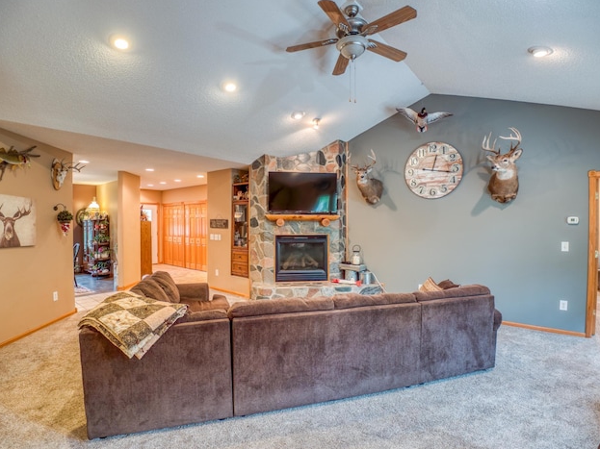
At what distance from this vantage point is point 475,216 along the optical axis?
4.44 m

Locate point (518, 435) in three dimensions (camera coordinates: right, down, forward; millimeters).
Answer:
(1439, 1387, 2031)

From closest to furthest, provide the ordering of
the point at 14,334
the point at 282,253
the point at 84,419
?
1. the point at 84,419
2. the point at 14,334
3. the point at 282,253

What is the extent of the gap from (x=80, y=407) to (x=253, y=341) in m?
1.47

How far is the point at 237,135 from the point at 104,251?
5280 mm

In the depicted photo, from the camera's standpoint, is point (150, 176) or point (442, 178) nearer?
point (442, 178)

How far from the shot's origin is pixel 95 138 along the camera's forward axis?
3.95 m

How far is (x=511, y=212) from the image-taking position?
418 cm

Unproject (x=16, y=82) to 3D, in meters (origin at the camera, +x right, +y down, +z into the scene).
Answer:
(-2.60, -1.31, 2.89)

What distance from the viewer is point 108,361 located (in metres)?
1.95

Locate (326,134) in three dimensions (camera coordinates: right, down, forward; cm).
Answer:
(46, -152, 523)

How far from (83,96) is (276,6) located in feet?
7.17

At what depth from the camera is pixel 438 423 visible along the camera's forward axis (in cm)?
215

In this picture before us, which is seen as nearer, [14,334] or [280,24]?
[280,24]

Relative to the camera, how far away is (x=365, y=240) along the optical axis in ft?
17.9

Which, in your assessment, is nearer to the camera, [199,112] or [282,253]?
[199,112]

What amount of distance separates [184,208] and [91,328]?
774cm

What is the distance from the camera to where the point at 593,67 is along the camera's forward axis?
2891 millimetres

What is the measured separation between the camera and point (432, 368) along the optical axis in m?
2.62

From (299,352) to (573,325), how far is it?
3787 millimetres

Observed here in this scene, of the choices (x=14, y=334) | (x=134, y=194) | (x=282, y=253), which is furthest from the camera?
(x=134, y=194)

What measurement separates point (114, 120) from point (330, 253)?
3.73 meters

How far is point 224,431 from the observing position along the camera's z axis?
2.07 metres
